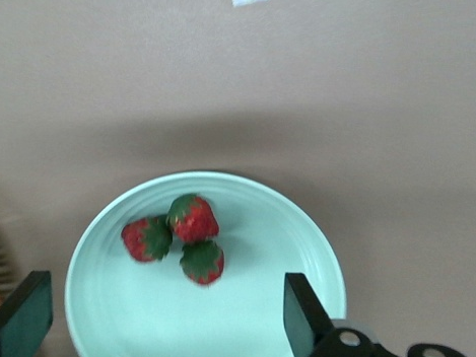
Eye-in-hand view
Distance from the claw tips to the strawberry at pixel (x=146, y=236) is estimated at 10.3 cm.
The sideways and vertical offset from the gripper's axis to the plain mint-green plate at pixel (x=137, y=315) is 3.4 cm to the left and 9.2 cm down.
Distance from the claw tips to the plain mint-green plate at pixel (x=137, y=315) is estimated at 16.3 cm.
